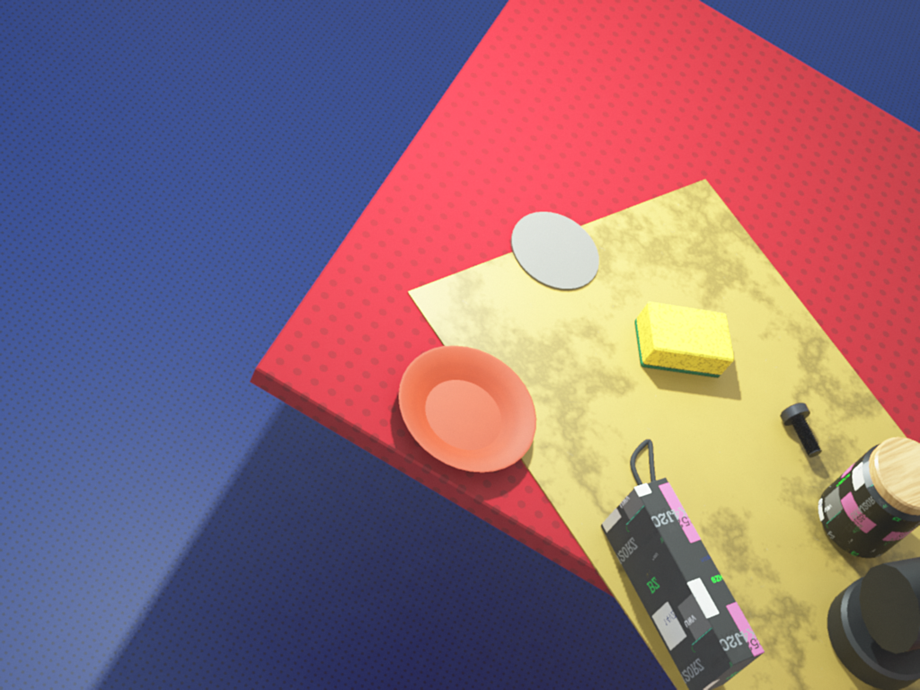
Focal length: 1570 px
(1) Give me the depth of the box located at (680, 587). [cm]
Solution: 143
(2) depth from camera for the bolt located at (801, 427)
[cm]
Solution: 165
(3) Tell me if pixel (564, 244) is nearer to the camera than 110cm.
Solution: no
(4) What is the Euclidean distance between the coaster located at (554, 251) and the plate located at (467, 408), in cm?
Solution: 24
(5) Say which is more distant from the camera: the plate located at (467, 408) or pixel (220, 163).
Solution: pixel (220, 163)
